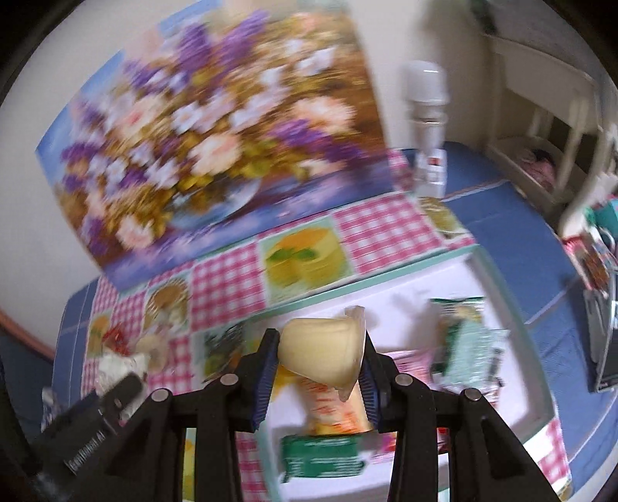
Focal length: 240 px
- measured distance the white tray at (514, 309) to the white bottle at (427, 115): 0.222 m
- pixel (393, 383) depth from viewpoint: 0.075 m
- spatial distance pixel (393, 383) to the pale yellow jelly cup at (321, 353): 0.038 m
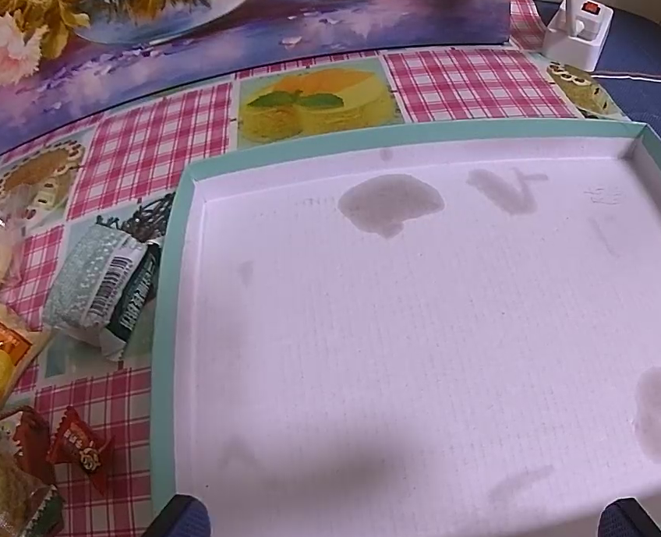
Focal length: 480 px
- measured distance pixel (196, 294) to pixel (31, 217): 0.189 m
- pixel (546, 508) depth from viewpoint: 0.163 m
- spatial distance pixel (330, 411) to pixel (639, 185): 0.243 m
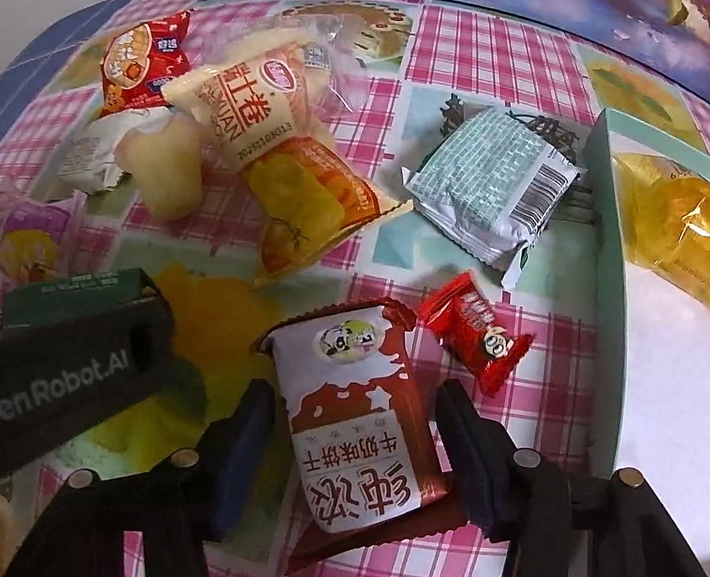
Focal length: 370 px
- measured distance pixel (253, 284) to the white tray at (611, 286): 0.143 m
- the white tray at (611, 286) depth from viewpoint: 0.118 m
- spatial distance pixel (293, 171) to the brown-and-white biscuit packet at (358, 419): 0.080 m
